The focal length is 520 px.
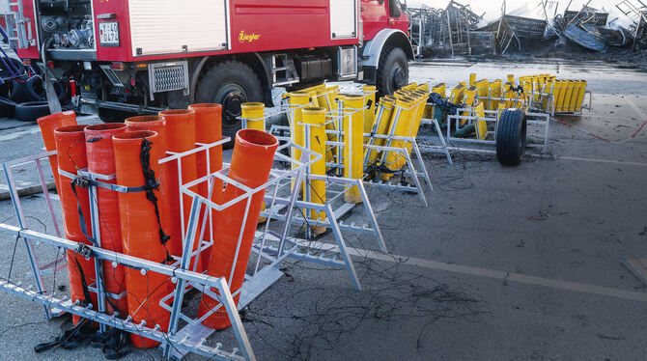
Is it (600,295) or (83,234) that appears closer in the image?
(83,234)

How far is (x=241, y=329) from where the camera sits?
287 centimetres

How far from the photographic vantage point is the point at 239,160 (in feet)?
10.9

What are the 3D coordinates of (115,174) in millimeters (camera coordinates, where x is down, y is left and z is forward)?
(-39, 1305, 3238)

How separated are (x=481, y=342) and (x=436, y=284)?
0.85 m

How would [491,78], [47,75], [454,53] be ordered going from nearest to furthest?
[47,75] → [491,78] → [454,53]

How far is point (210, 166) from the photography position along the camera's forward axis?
4137mm

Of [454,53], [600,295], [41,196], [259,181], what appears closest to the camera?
[259,181]

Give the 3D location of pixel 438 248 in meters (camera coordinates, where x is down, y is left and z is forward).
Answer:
(0.67, -1.13, 5.05)

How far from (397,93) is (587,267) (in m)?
3.87

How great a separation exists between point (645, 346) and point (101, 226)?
146 inches

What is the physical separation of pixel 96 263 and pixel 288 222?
149 cm

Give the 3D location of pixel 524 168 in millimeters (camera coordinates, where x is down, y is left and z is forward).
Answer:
(-182, -3032, 7777)

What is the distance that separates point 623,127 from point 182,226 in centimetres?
1013

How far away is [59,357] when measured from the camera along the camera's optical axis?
335 cm

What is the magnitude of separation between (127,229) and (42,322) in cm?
118

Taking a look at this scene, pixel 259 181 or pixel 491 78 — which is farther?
pixel 491 78

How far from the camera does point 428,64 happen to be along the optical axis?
2788cm

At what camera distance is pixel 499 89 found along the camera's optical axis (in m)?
11.2

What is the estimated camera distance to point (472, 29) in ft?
118

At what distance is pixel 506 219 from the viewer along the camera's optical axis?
581 centimetres

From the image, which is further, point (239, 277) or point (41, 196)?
point (41, 196)

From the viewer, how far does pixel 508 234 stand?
17.7 ft
